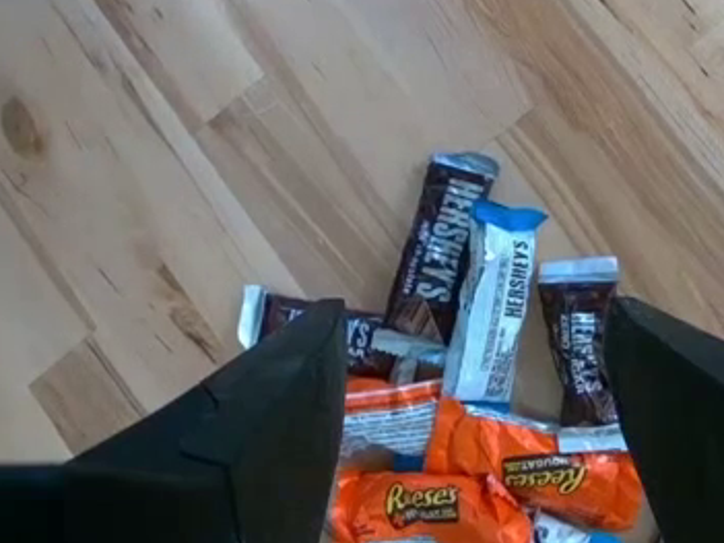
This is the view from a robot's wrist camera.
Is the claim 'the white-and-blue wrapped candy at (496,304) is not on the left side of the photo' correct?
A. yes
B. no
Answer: A
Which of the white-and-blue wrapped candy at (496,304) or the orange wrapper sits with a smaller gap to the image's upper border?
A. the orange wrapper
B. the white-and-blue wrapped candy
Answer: B
